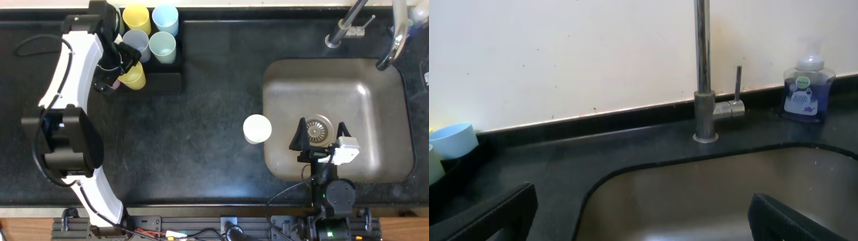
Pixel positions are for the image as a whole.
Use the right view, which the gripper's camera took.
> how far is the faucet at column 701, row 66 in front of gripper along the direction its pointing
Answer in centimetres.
About 31.1 centimeters
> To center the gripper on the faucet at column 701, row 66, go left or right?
Right
